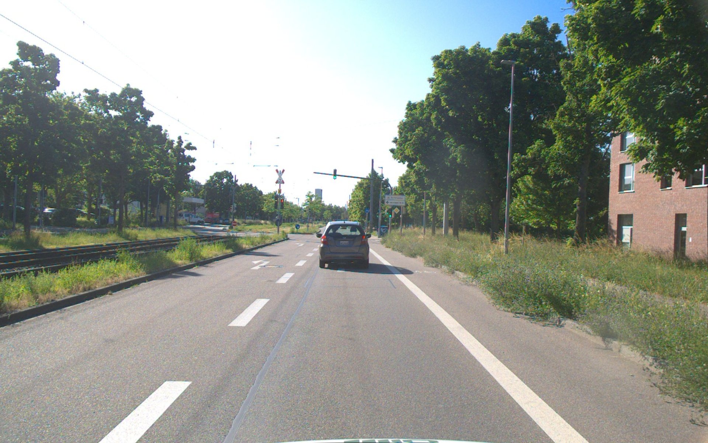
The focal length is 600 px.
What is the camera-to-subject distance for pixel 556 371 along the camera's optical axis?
6.24 m

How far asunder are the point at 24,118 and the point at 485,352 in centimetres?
2885

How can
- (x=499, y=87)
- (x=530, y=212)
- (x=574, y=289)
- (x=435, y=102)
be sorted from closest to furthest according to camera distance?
(x=574, y=289)
(x=499, y=87)
(x=435, y=102)
(x=530, y=212)

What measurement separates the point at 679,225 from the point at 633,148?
3192 centimetres

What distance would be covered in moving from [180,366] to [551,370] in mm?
3851

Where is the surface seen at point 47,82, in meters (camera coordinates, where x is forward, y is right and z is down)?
(27.03, -14.16, -5.85)

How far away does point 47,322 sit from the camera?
8.43m

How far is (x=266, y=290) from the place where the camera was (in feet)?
42.3

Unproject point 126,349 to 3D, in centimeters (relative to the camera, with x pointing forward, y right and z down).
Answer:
(683, -268, 144)

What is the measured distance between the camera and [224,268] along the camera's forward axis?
18.4 m

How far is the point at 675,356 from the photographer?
5.31 m

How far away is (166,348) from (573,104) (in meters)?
19.1

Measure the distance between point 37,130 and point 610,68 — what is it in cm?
2441

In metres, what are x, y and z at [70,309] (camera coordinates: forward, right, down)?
(9.61, -4.68, 1.41)

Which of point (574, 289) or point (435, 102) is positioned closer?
point (574, 289)

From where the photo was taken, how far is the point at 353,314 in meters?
9.80

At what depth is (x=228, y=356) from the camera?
22.3ft

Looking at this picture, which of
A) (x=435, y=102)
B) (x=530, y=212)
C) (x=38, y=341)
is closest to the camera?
(x=38, y=341)

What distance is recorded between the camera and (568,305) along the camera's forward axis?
31.8 ft

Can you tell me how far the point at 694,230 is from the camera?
126 ft

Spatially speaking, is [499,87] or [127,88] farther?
[127,88]

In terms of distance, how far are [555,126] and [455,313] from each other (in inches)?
594
